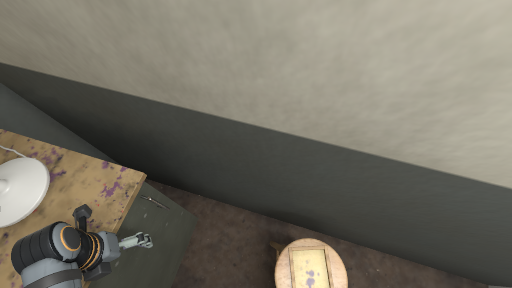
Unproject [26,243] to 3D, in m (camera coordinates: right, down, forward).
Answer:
(-0.329, 0.143, 0.353)

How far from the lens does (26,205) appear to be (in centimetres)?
69.1

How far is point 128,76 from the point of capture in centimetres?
53.7

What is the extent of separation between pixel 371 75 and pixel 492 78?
5.06 inches

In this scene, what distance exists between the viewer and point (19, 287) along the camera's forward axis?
616 millimetres

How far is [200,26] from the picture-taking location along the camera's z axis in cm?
35.1

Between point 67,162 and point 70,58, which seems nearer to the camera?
point 70,58

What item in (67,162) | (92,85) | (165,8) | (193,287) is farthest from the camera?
(193,287)

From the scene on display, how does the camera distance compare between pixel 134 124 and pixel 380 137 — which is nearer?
pixel 380 137

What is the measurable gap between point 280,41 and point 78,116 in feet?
2.94

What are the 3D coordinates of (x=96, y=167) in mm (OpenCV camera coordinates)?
(-489, 72, 754)

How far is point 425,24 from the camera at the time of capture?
0.26m

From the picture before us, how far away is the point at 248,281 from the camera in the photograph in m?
1.38

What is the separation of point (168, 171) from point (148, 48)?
925mm

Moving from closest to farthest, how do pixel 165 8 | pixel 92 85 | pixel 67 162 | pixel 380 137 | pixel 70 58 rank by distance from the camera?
pixel 165 8 < pixel 380 137 < pixel 70 58 < pixel 92 85 < pixel 67 162

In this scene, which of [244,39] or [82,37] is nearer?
[244,39]

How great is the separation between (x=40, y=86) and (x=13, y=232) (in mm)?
428

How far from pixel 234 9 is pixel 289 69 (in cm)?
11.5

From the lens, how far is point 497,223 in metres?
0.62

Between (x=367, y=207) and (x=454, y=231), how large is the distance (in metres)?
0.26

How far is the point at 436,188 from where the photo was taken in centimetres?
55.7

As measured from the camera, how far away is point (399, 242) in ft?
3.59

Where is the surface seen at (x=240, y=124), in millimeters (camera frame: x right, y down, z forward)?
(-36, -46, 574)
